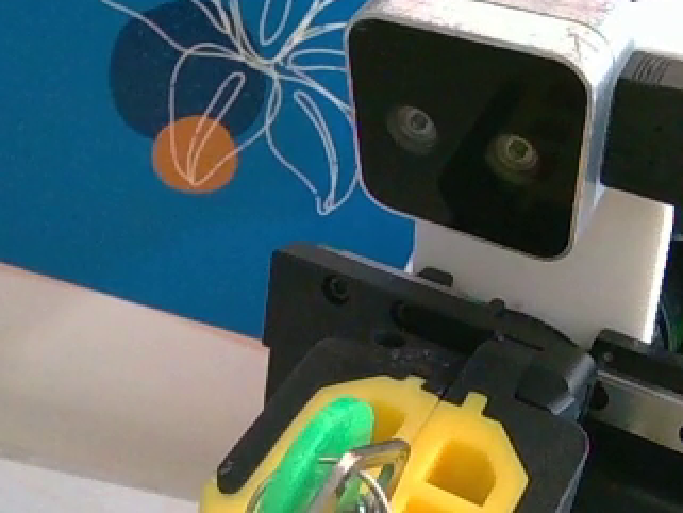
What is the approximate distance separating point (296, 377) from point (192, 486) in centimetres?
64.5

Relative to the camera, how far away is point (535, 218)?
0.139m

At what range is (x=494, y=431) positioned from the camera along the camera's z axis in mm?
135

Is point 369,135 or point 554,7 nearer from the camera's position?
point 554,7

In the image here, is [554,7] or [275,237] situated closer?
[554,7]

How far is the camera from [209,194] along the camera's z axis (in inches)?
25.16

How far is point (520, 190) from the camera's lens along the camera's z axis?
5.36 inches

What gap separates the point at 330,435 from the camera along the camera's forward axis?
13.6 centimetres

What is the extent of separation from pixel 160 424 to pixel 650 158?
0.643 metres

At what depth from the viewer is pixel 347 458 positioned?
13.0 centimetres

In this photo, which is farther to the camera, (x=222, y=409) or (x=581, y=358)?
(x=222, y=409)

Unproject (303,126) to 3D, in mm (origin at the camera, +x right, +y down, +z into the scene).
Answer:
(-28, -96, 625)

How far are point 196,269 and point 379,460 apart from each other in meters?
0.546

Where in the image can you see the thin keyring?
(371, 462)

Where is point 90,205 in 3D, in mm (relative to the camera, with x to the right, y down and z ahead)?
(-187, -38, 632)

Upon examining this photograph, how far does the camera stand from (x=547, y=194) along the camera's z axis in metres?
0.134

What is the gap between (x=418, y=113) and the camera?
0.447 feet
